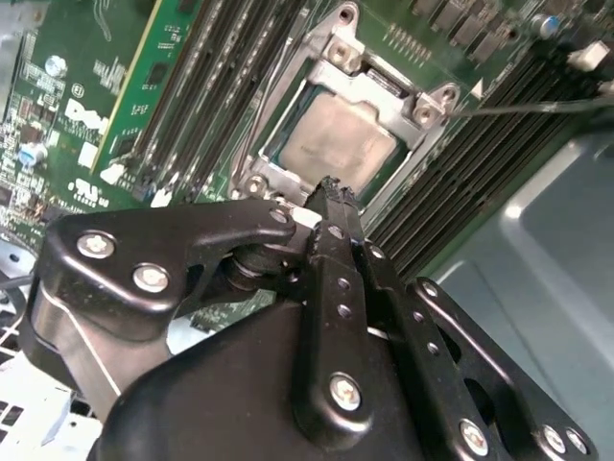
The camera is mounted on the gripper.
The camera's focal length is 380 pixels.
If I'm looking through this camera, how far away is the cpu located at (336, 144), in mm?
approximately 171 mm
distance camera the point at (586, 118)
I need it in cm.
approximately 17.3 cm
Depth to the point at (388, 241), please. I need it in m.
approximately 0.205 m
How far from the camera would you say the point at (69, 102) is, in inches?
approximately 6.6 in
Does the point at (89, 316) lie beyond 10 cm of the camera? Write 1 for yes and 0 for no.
0
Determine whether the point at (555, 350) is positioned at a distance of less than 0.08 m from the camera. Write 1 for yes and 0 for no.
0
